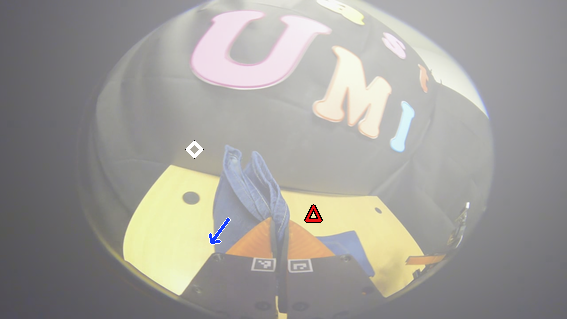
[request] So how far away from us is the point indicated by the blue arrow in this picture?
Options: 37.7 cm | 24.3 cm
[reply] 24.3 cm
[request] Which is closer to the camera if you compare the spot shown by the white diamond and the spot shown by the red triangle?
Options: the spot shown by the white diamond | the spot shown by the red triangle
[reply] the spot shown by the white diamond
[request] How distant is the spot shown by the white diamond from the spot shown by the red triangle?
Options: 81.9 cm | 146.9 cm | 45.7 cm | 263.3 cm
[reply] 45.7 cm
